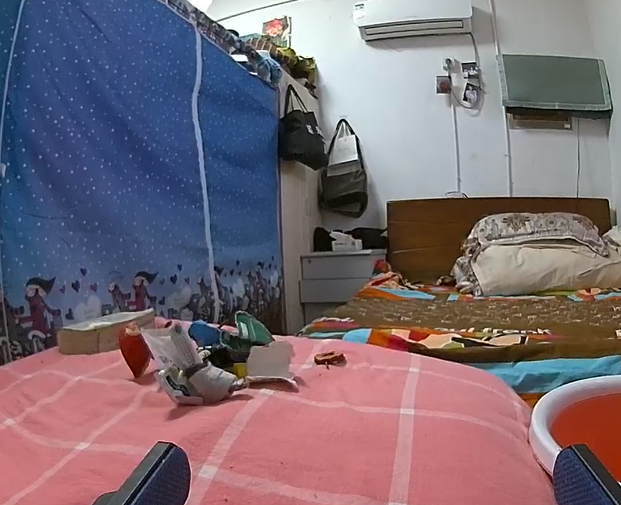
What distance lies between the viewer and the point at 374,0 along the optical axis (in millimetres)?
2677

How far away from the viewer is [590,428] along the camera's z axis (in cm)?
33.5

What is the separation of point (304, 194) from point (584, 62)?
6.699 feet

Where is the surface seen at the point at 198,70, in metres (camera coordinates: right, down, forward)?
(-0.432, -0.694, 1.513)

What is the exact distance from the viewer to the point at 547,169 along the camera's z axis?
2.438 metres

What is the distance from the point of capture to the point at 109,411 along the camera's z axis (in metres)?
0.303

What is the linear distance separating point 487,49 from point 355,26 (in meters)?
0.955

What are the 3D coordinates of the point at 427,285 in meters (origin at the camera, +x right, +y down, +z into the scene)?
(0.655, 0.178, 2.374)

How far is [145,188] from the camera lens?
1213mm

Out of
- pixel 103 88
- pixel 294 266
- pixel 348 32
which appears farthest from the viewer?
pixel 348 32

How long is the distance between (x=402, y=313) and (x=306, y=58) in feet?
7.017

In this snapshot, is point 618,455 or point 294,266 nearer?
point 618,455

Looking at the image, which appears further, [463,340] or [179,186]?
[179,186]

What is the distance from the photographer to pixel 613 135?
86.75 inches

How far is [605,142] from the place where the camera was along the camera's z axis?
2.290 meters

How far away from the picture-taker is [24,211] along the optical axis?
0.842 m

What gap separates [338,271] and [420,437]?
7.137 feet

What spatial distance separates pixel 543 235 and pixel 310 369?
1.972 meters

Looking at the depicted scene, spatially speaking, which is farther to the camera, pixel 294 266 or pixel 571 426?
pixel 294 266

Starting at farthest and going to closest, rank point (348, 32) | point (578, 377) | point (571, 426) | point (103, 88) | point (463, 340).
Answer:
point (348, 32) → point (103, 88) → point (463, 340) → point (578, 377) → point (571, 426)

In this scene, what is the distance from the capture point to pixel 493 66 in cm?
255.1

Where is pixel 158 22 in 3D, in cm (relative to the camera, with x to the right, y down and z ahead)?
(-53.3, -79.5, 128.0)

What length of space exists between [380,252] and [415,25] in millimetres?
1595
